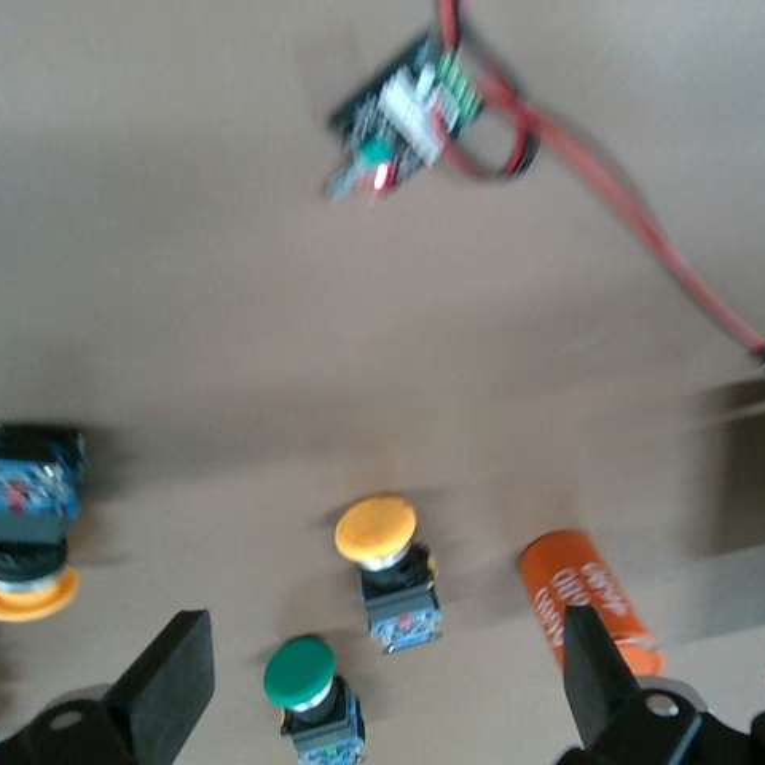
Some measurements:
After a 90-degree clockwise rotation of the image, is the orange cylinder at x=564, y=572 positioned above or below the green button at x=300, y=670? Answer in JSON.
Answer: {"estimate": "below"}
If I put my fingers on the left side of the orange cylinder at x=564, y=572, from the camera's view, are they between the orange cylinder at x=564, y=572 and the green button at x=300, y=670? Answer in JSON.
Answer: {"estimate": "yes"}
